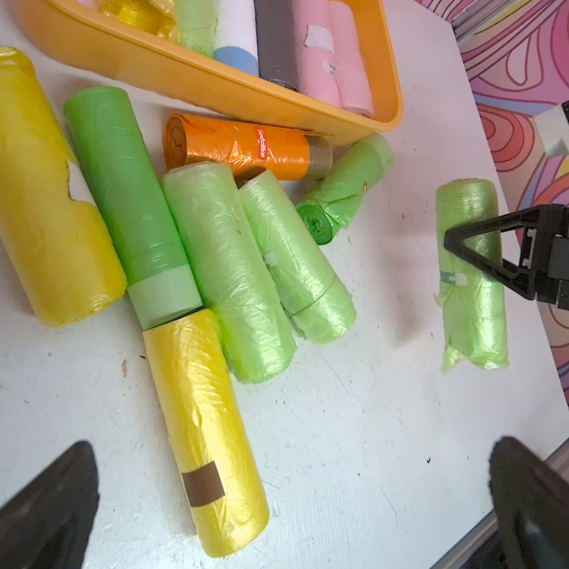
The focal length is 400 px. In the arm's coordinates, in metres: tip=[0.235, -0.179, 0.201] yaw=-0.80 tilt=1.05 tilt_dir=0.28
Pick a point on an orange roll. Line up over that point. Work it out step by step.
Orange roll: at (253, 148)
Going straight down, the gripper lands at: (88, 440)
Offset right in the image ≈ 0.077 m
Offset up in the image ≈ 0.196 m
Image right, in the arm's axes = (cos(yaw), sin(yaw)) = (cos(-0.80), sin(-0.80)) = (0.697, -0.717)
Image up, in the arm's axes = (-sin(yaw), cos(yaw)) = (0.717, 0.697)
Move = offset right · image right + offset up · image up = 0.077 · (0.697, -0.717) + 0.196 · (0.717, 0.697) = (0.194, 0.081) m
Target = tip + move = (0.235, -0.179) + (0.194, 0.081) = (0.429, -0.098) m
Distance to move = √(0.194² + 0.081²) = 0.210 m
Lined up before the move (within 0.02 m)? 0.210 ≥ 0.02, so no
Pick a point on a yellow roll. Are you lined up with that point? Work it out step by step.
Yellow roll: at (0, 128)
Going straight down, the gripper lands at: (88, 440)
Offset right in the image ≈ -0.078 m
Offset up in the image ≈ 0.140 m
Image right, in the arm's axes = (cos(yaw), sin(yaw)) = (cos(-0.80), sin(-0.80)) = (0.697, -0.717)
Image up, in the arm's axes = (-sin(yaw), cos(yaw)) = (0.717, 0.697)
Move = offset right · image right + offset up · image up = -0.078 · (0.697, -0.717) + 0.140 · (0.717, 0.697) = (0.046, 0.154) m
Target = tip + move = (0.235, -0.179) + (0.046, 0.154) = (0.281, -0.025) m
Distance to move = √(0.046² + 0.154²) = 0.161 m
Lined up (within 0.02 m)? 0.161 ≥ 0.02, so no
